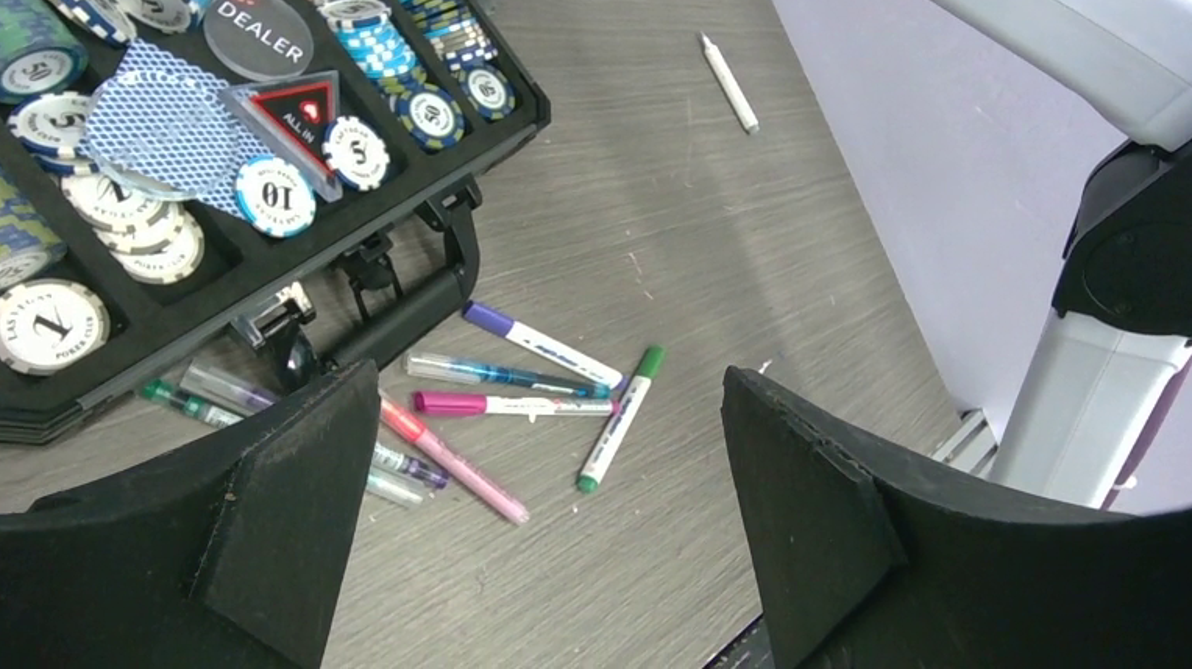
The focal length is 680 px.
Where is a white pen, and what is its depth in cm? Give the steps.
Location: (718, 64)
Opposite edges: (700, 33), (754, 131)
Size in pixels = sqrt((754 - 700)^2 + (131 - 33)^2) = 112 px
Actual size ≈ 11.1 cm
Depth = focal length * actual size / size in pixels = 680 * 11.1 / 112 = 67.4 cm
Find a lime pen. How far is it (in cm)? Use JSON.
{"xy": [635, 392], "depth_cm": 45.9}
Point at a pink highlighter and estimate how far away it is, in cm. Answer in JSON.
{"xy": [401, 420], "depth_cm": 35.8}
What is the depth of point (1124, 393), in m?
0.334
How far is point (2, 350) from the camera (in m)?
0.253
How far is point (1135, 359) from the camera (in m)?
0.322
